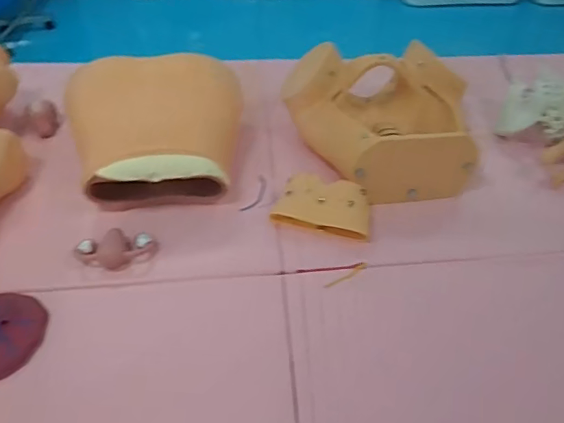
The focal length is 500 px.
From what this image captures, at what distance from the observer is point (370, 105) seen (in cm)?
124.5

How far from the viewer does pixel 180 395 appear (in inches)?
30.86

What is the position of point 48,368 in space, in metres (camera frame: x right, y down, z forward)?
(-0.346, 0.235, 0.786)

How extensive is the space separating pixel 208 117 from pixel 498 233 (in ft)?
2.384

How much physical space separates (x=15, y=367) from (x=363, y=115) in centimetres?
91.9

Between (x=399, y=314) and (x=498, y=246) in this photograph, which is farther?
(x=498, y=246)

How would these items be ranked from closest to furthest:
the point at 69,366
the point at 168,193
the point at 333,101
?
1. the point at 69,366
2. the point at 168,193
3. the point at 333,101

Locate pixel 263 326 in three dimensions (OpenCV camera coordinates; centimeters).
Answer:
(-2.7, 18.7, 82.7)

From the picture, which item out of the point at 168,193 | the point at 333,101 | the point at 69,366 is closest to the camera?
the point at 69,366

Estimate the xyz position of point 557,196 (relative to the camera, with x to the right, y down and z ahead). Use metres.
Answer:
(0.622, -0.035, 1.064)

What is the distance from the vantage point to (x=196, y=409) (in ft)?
2.517

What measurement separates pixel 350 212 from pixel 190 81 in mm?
405

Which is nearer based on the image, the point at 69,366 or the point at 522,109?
the point at 69,366

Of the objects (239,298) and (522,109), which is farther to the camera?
(522,109)

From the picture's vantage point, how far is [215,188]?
977 millimetres

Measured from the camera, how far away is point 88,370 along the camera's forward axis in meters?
0.801

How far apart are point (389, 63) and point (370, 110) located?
19.9 centimetres

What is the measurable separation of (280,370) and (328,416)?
0.357ft

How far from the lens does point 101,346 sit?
82.3 centimetres

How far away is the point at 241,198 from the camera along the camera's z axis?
990 millimetres

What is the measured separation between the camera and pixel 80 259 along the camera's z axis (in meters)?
0.883

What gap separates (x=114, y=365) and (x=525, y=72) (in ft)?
4.106

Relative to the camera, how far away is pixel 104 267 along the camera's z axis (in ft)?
2.885
